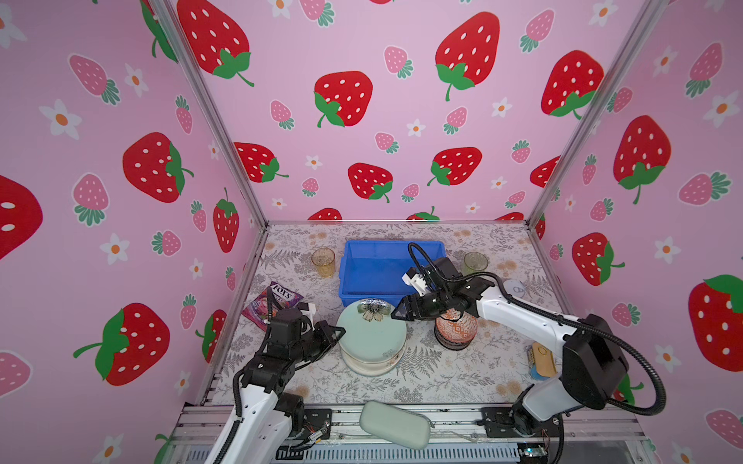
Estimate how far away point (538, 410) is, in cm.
61.8
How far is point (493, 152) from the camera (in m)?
1.036
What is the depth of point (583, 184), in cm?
96.0
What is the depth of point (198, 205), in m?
0.847
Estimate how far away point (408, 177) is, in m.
1.108
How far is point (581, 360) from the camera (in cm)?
42.9
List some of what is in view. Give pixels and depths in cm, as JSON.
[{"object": "aluminium front rail", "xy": [449, 425], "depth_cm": 77.0}, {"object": "dark bottom bowl", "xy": [449, 345], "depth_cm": 81.5}, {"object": "grey-green pouch", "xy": [404, 426], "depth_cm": 73.0}, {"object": "amber glass cup", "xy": [324, 263], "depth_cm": 97.7}]
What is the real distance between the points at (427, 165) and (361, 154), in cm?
25.3
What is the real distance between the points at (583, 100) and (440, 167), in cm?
47.7
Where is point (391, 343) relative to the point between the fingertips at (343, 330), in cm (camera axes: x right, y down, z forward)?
13.4, 2.9, -2.1
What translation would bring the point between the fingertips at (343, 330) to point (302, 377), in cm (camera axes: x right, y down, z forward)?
-12.7, 15.4, 5.1
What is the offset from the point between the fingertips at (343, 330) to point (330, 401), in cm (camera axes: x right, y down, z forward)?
-3.7, 20.3, 0.9
